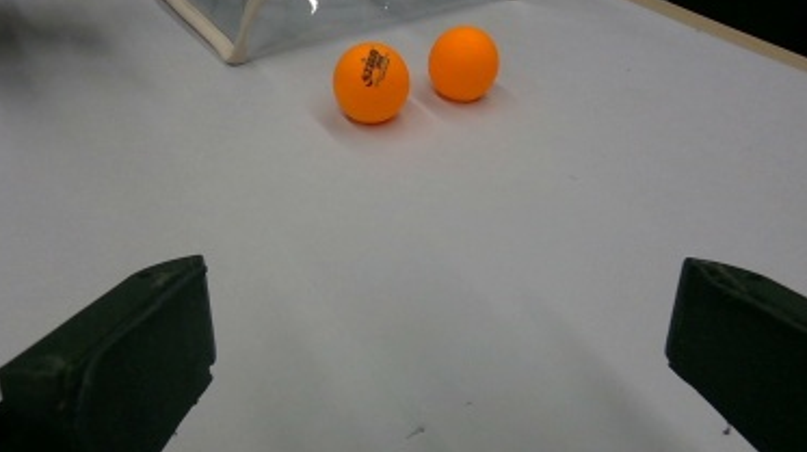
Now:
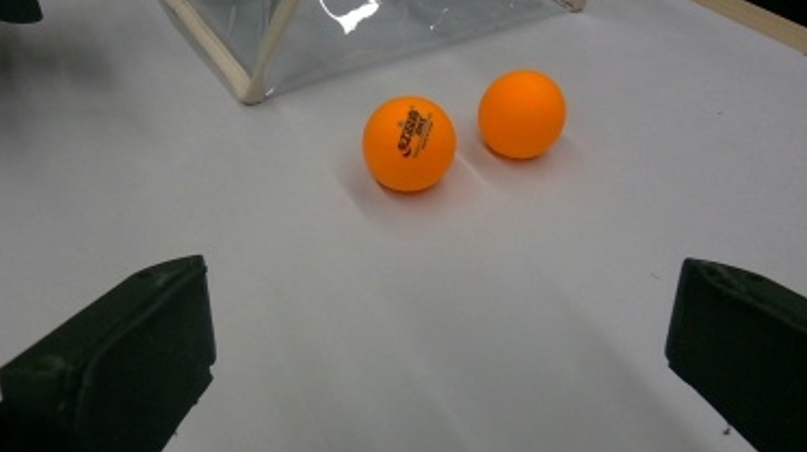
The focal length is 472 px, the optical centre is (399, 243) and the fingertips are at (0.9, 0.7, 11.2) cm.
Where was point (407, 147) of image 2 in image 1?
[370, 78]
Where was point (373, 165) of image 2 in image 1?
[341, 97]
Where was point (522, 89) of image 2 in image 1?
[463, 40]
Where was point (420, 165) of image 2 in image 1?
[380, 95]
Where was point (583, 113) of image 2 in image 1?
[515, 69]
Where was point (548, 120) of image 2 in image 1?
[485, 64]
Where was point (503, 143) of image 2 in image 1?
[448, 86]
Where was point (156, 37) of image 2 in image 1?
[147, 17]
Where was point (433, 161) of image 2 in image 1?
[391, 92]
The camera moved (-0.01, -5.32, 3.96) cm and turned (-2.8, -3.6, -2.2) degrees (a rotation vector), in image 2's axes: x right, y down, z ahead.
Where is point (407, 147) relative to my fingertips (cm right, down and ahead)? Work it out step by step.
Same point in image 1: (370, 78)
Lens distortion: small
Corrected for the turn = (370, 78) rotated by (2.8, 3.6, 2.2) degrees = (406, 51)
Disparity in y = 51 − 147 = -96 px
Pixels from centre = 51 − 243 = -192 px
Depth = (focal length × move down − pixels from centre × move ahead) ÷ disparity = (472 × (-5.32) − (-192) × 3.96) ÷ (-96) = (-2511.04 − (-760.32)) ÷ (-96) = -1750.72 ÷ (-96) = 18.2 cm
Right of the camera = (x − centre x) × depth ÷ focal length = (407 − 399) × 18.2 ÷ 472 = 0.3 cm
Down from the camera = (y − centre y) × depth ÷ focal length = (147 − 243) × 18.2 ÷ 472 = -3.7 cm
Offset = (right, down, depth) − fingertips = (0.3, -3.7, 18.2) − (0.9, 0.7, 11.2) = (-0.6, -4.4, 7.0) cm
If I closed now, would that point be between the fingertips? no
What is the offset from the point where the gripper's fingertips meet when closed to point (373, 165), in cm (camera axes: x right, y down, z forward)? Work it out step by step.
Same point in image 1: (341, 97)
Lens distortion: small
Corrected for the turn = (341, 97) rotated by (2.8, 3.6, 2.2) degrees = (376, 71)
Disparity in y = 71 − 165 = -94 px
Pixels from centre = 71 − 243 = -172 px
Depth = (focal length × move down − pixels from centre × move ahead) ÷ disparity = (472 × (-5.32) − (-172) × 3.96) ÷ (-94) = (-2511.04 − (-681.12)) ÷ (-94) = -1829.92 ÷ (-94) = 19.5 cm
Right of the camera = (x − centre x) × depth ÷ focal length = (373 − 399) × 19.5 ÷ 472 = -1.1 cm
Down from the camera = (y − centre y) × depth ÷ focal length = (165 − 243) × 19.5 ÷ 472 = -3.2 cm
Offset = (right, down, depth) − fingertips = (-1.1, -3.2, 19.5) − (0.9, 0.7, 11.2) = (-2.0, -3.9, 8.3) cm
If I closed now, would that point be between the fingertips? no
